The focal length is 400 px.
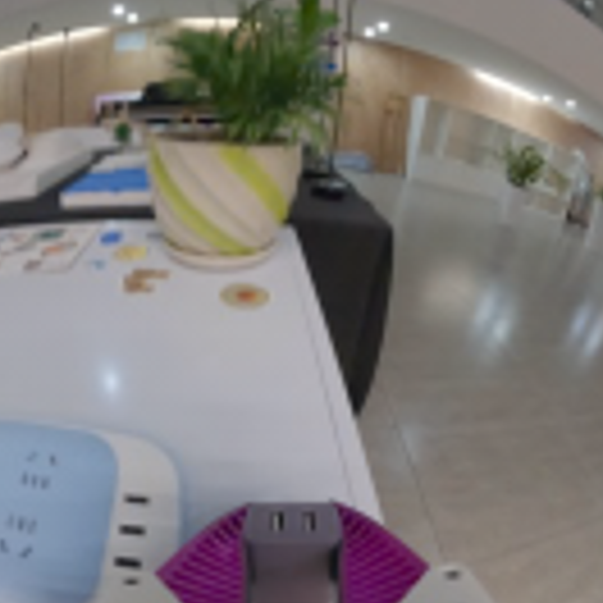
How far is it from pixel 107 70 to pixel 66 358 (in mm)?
5663

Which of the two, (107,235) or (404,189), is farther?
(404,189)

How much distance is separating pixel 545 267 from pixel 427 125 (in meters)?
2.786

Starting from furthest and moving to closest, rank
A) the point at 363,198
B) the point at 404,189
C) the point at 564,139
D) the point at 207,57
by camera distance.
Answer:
the point at 564,139 → the point at 404,189 → the point at 363,198 → the point at 207,57

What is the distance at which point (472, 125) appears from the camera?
16.612 feet

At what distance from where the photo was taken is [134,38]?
4101 mm

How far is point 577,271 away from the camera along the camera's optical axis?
3546 mm

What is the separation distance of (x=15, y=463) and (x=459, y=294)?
253.3cm

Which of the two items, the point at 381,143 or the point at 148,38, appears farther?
the point at 381,143

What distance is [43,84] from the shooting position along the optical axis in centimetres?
404.9

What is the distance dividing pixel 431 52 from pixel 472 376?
471.7cm

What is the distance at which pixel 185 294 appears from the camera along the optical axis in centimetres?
40.8

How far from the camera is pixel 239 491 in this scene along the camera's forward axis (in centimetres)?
21.7

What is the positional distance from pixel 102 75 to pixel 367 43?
11.735 feet

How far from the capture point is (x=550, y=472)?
121.2cm

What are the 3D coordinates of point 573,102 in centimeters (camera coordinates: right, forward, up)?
(378.2, 403.8, 296.9)

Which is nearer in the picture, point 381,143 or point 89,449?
point 89,449

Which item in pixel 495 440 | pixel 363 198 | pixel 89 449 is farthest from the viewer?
pixel 495 440

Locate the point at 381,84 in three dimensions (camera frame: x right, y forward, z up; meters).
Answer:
(1.106, 4.900, 3.063)

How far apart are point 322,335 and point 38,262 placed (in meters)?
0.373

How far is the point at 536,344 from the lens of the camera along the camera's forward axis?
2.032 metres

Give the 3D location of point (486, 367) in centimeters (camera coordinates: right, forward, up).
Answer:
(89.5, 176.5, -29.6)

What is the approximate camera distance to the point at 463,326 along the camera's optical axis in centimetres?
207.3
